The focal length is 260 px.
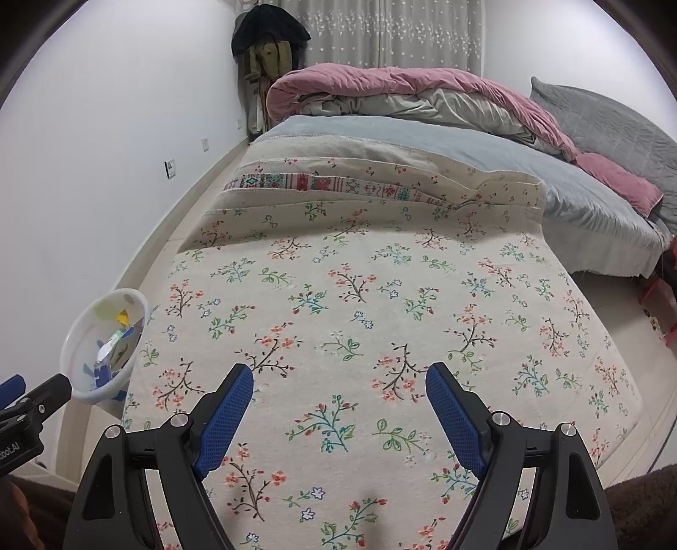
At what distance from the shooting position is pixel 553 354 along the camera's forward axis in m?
0.214

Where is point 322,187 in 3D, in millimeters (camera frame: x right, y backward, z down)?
(-23, -327, -148)

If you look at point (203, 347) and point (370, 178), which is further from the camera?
point (370, 178)

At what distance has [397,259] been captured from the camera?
31.5 centimetres

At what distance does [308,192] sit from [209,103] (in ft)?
5.567

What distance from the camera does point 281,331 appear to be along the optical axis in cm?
24.2

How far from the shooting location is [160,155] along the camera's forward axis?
84.1 cm

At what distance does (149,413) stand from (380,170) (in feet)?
1.292

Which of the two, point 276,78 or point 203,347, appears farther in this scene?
point 276,78

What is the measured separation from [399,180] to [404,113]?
0.801 m

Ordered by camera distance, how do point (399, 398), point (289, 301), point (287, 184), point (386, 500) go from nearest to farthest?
point (386, 500)
point (399, 398)
point (289, 301)
point (287, 184)

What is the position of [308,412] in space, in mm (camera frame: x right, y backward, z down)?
(-24, -188, 89)

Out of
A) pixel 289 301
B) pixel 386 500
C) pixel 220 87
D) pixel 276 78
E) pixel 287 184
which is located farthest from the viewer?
pixel 276 78

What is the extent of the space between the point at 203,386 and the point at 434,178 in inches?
15.24

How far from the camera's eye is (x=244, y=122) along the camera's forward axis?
2.053 meters

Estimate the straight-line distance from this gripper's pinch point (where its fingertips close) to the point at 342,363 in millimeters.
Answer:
93

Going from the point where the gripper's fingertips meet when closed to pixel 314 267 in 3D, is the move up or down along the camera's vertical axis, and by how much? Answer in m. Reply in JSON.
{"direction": "up", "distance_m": 0.072}

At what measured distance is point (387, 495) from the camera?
0.142m

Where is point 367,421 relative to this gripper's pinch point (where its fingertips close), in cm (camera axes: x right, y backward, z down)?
(2.0, -5.4, 5.7)

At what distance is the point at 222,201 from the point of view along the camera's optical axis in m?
0.316

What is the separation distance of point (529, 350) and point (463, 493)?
0.166 m

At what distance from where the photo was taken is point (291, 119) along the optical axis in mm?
691

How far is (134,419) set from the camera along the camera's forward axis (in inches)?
6.49

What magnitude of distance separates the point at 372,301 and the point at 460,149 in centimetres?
43.0

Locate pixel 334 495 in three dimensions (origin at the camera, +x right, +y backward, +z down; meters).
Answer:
(-0.004, -0.143, 0.136)

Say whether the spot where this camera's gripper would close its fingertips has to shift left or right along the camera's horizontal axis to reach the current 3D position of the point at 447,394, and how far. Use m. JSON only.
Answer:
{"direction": "right", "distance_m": 0.039}

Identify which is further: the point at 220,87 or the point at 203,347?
the point at 220,87
